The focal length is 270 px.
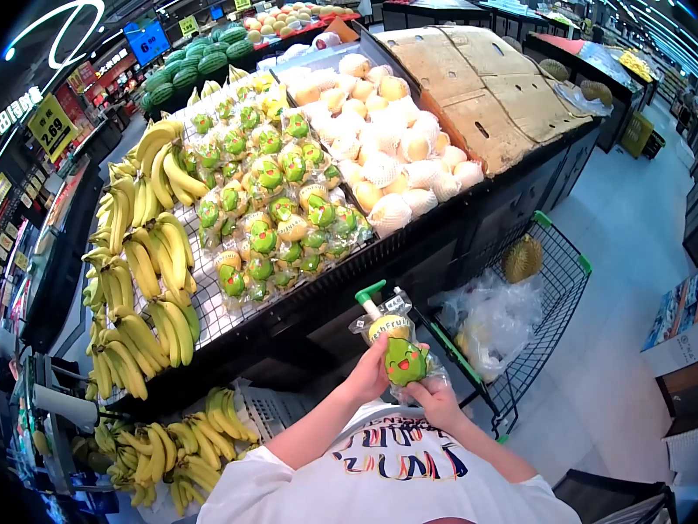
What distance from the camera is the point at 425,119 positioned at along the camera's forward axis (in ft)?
2.42

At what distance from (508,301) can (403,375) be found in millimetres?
857

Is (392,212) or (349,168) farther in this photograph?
(349,168)

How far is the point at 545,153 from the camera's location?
2.888 ft

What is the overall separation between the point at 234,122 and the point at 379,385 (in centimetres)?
86.7

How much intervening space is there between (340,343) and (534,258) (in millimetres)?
905

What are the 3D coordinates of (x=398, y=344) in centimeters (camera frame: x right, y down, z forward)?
(7.5, 12.5, 39.3)

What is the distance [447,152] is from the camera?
777mm

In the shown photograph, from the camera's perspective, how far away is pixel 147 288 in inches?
25.69

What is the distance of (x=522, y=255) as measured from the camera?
96.2 cm

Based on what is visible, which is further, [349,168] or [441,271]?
[441,271]

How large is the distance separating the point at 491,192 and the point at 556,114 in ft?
2.78

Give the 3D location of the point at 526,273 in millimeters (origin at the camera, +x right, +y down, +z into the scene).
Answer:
(762, 50, 979)

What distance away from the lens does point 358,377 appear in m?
0.39

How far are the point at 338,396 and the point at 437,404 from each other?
0.528ft

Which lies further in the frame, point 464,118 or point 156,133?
point 464,118

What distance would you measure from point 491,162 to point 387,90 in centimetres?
46.8

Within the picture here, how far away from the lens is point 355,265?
75.3cm

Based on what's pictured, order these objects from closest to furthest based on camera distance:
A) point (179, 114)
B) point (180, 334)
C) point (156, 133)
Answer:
1. point (180, 334)
2. point (156, 133)
3. point (179, 114)

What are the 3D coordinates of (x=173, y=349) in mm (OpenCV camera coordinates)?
(-498, 245, 614)

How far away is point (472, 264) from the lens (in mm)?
1432

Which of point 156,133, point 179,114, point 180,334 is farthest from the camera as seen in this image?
point 179,114

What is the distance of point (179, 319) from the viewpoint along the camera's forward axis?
24.41 inches
